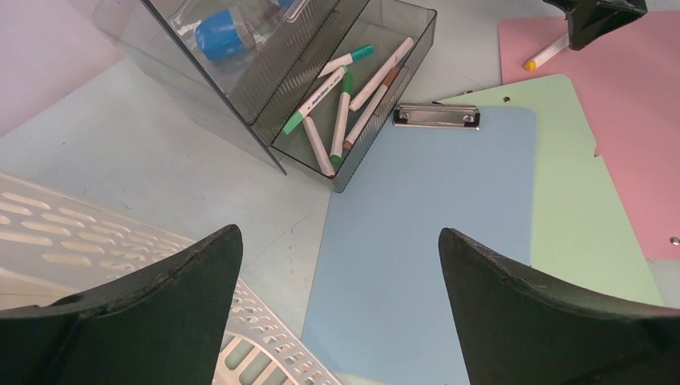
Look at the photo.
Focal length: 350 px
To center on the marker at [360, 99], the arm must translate right.
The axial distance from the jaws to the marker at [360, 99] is 27 cm.
